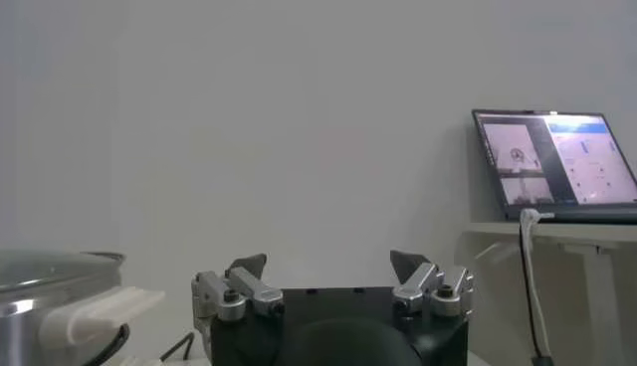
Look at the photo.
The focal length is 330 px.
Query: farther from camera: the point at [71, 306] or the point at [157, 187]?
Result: the point at [157, 187]
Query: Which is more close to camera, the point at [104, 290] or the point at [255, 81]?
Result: the point at [104, 290]
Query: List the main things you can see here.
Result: Gripper, lidded pot, laptop, cables, white table, wall
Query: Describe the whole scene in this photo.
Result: A black gripper with silver, jointed metal fingers reaches up from the bottom of the view in front of a plain pale wall. A metal pot with a lid and a light-coloured handle is partly visible on the left. On the right, a laptop with its screen lit sits on a white surface, with cables hanging down nearby.
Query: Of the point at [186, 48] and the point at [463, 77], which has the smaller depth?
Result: the point at [186, 48]
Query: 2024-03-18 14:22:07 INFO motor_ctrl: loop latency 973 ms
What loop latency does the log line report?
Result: The log line reports a loop latency of 973 ms.
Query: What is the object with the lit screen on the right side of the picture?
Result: It is a laptop.
